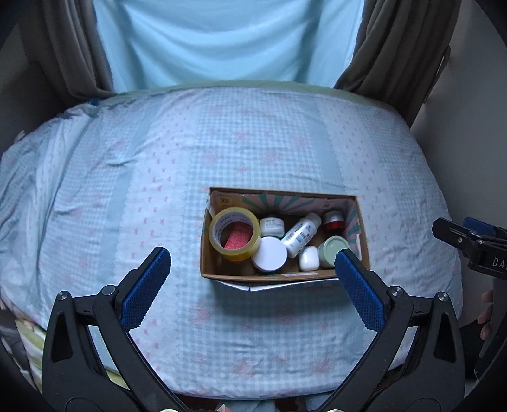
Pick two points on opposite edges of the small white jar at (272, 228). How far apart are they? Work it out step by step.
Actual size ≈ 3.8 cm
Edge pixels: (272, 217), (272, 236)
Size in pixels = 236 - 217 = 19 px
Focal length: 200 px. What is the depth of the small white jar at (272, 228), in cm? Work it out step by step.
Depth = focal length * actual size / size in pixels = 200 * 3.8 / 19 = 40.0 cm
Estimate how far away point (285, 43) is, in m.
0.711
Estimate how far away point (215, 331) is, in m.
0.313
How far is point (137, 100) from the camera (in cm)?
63.4
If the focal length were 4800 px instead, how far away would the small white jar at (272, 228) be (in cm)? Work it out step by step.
Depth = focal length * actual size / size in pixels = 4800 * 3.8 / 19 = 960.0 cm
